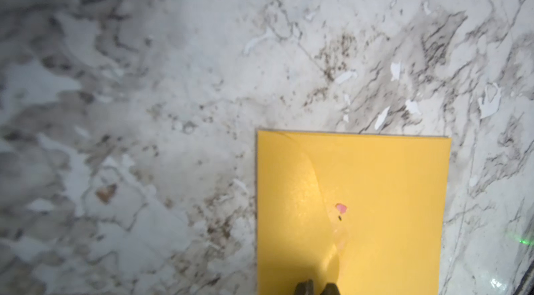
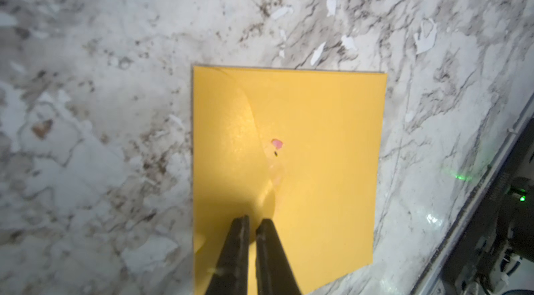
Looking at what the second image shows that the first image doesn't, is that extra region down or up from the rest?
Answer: down
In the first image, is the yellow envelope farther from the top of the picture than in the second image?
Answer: yes
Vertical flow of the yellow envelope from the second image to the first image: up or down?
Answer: down
